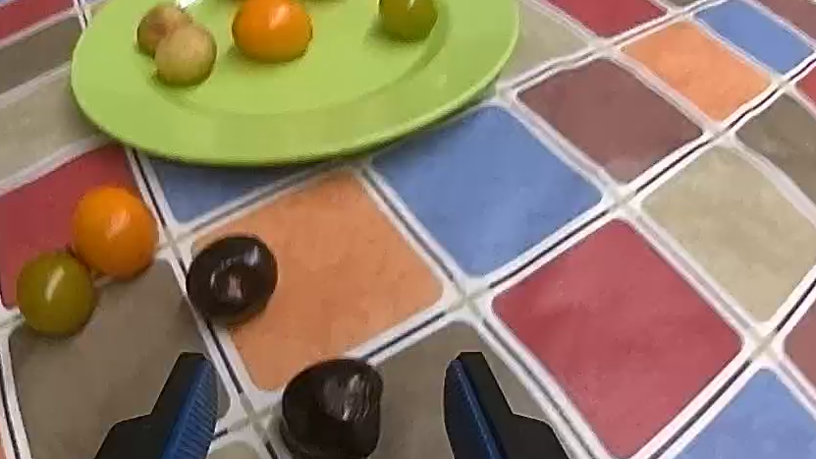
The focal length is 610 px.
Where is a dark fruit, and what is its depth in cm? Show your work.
Location: (332, 412)
Opposite edges: (279, 411), (381, 415)
Size in pixels = √((381 - 279)² + (415 - 411)²) = 102 px
Physical size ≈ 2.6 cm
Depth = focal length × physical size / size in pixels = 610 × 2.6 / 102 = 15.5 cm
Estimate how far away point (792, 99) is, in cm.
24.5
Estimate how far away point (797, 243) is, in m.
0.187
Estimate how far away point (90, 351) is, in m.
0.187
